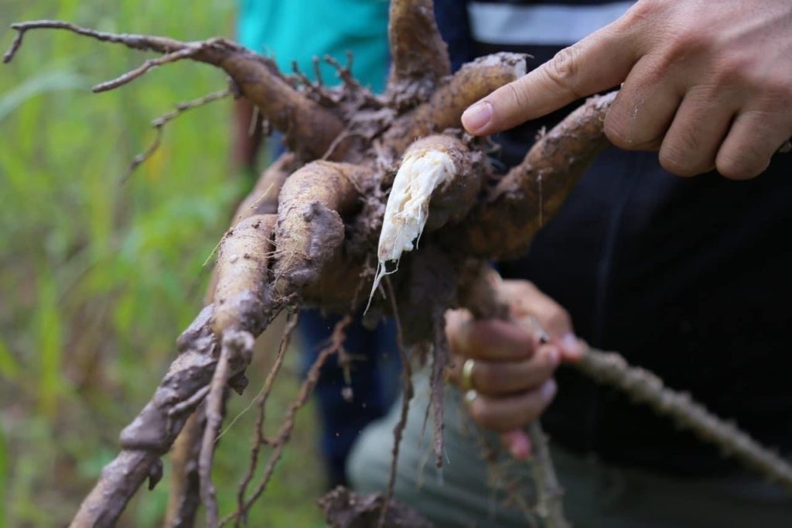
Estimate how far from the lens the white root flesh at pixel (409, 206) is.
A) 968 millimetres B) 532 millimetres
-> B
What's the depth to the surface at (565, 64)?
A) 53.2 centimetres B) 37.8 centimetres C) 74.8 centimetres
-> A
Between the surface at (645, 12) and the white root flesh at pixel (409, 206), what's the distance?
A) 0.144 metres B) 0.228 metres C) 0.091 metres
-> A
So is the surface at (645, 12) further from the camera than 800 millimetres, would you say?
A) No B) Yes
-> A
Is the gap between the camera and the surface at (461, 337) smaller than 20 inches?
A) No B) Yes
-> A
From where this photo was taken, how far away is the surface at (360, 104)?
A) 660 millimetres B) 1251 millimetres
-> A
